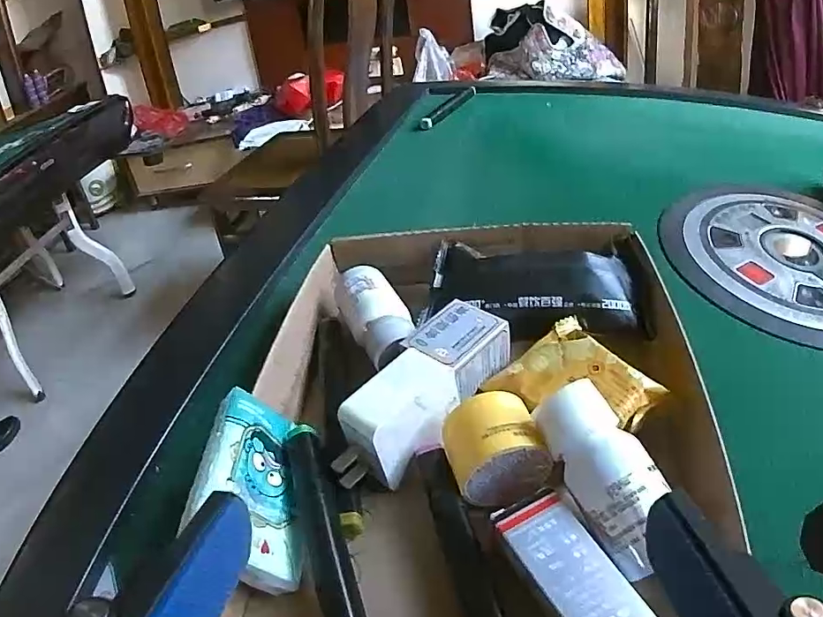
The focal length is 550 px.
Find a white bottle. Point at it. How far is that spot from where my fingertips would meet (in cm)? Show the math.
Where the fingertips would meet: pixel (447, 488), depth ≈ 13.1 cm
White bottle: pixel (615, 483), depth ≈ 18.7 cm
Forward = object depth - fingertip depth = 18.7 - 13.1 = 5.6 cm
Right of the fingertips ≈ 6.1 cm
Down from the fingertips ≈ 1.5 cm
Total distance = √(forward² + right² + down²) = √(5.6² + 6.1² + 1.5²) = 8.4 cm
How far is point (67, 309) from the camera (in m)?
1.831
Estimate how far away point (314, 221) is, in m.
0.446
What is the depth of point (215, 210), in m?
1.266
